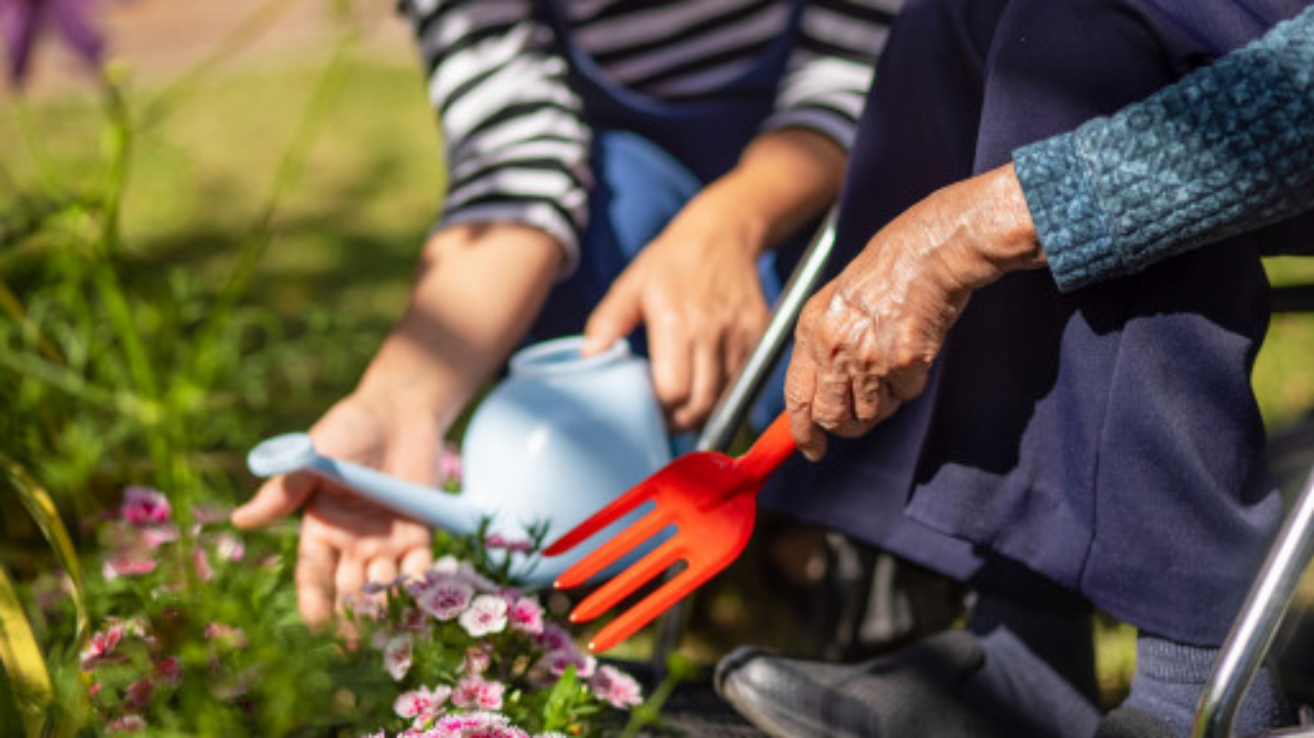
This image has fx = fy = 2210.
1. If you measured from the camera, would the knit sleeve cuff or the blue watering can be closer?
knit sleeve cuff
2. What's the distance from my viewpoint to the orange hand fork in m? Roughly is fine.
1.4
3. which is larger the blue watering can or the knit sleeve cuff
blue watering can
